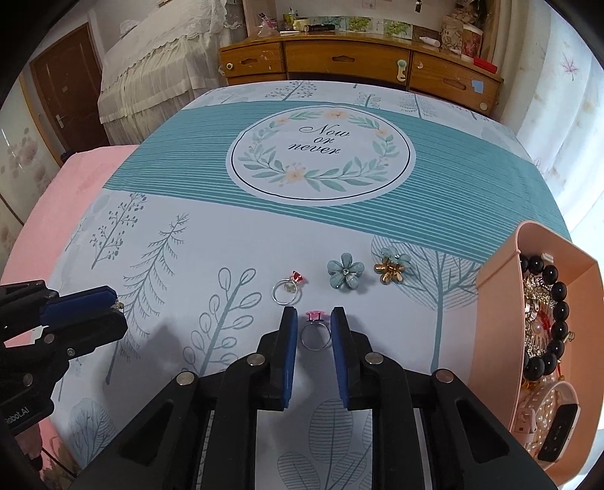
sensor-to-point (x=506, y=281) distance:
9.6 centimetres
d(point (x=224, y=194), point (x=137, y=380)):
17.2 centimetres
depth of point (x=396, y=268):
14.1 centimetres
camera-to-point (x=130, y=266) distance:
16.0 centimetres
farther item, point (x=224, y=194) vs point (x=137, y=380):
point (x=224, y=194)
point (x=377, y=121) z-depth:
25.0 centimetres
